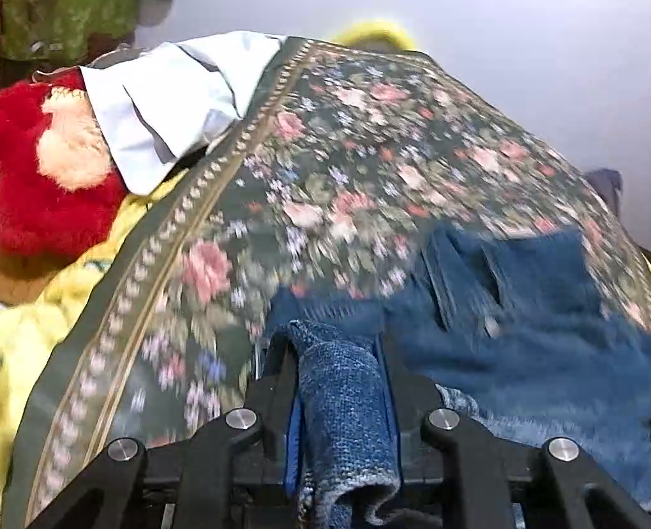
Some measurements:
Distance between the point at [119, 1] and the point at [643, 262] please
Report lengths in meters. Close to 1.739 meters.
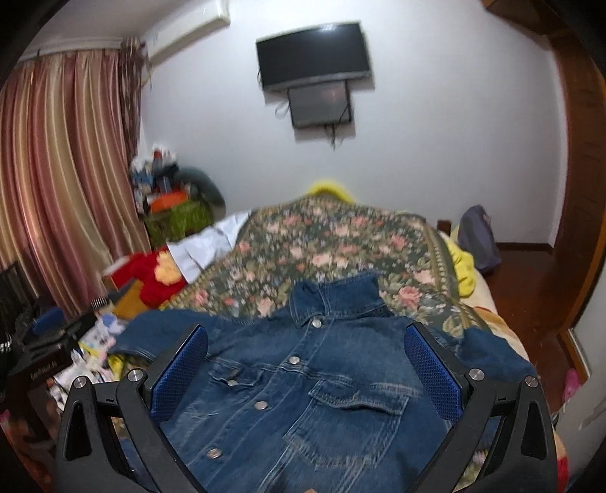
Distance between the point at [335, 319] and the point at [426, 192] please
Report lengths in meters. Close to 1.406 meters.
